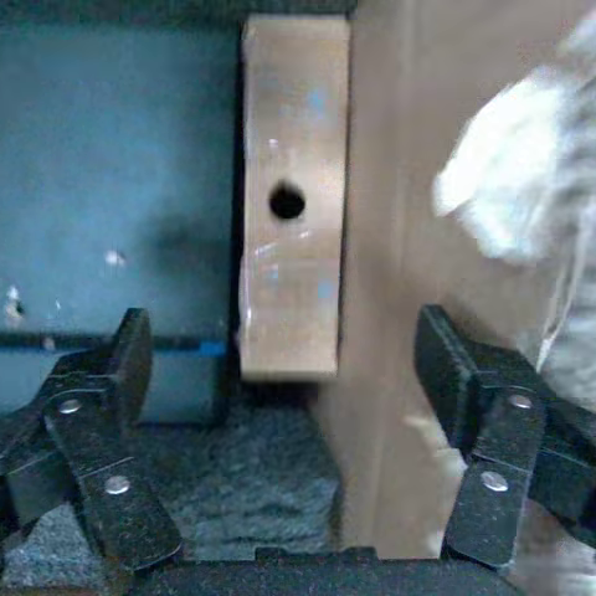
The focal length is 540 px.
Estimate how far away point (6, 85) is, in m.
0.271
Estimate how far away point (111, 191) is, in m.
0.285
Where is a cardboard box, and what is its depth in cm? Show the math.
Location: (297, 49)
Opposite edges: (245, 197), (343, 199)
Apparent size = √((343 − 245)² + (199 − 197)²) = 98 px
Physical size ≈ 4.7 cm
Depth = focal length × physical size ÷ apparent size = 540 × 4.7 ÷ 98 = 25.9 cm
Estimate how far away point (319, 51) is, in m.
0.248
